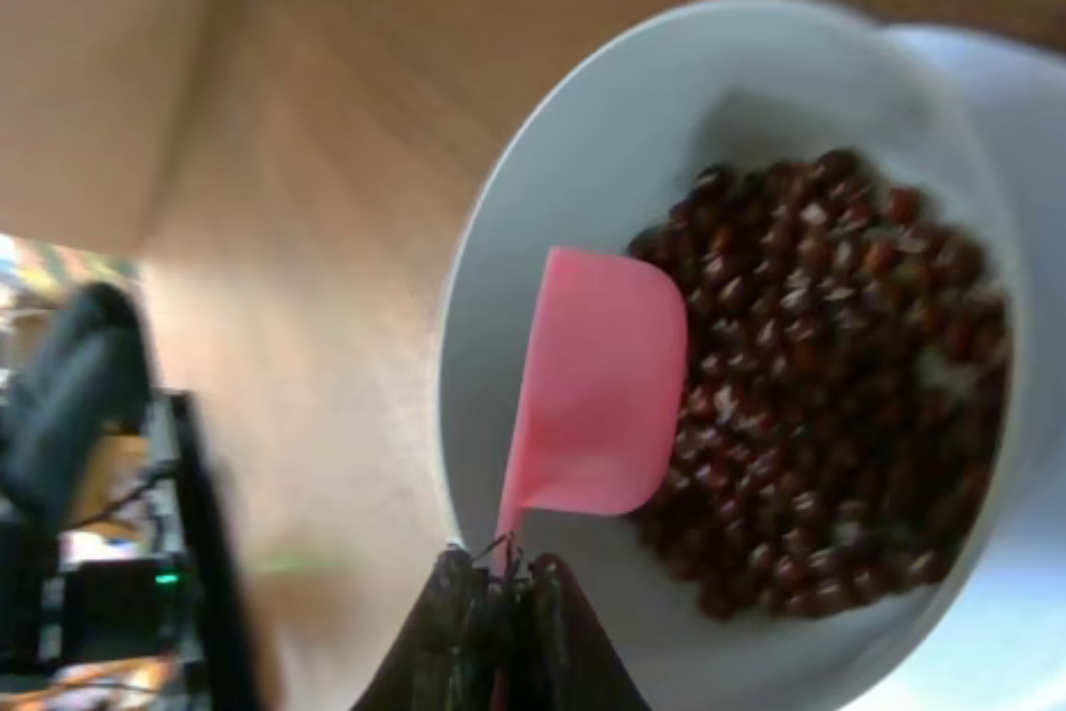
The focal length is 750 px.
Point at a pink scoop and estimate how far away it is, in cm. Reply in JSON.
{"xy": [606, 340], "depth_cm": 12.2}
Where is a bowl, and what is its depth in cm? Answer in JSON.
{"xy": [755, 79], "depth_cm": 13.7}
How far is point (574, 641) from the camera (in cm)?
6.9
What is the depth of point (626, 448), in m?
0.12
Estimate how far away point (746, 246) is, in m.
0.15
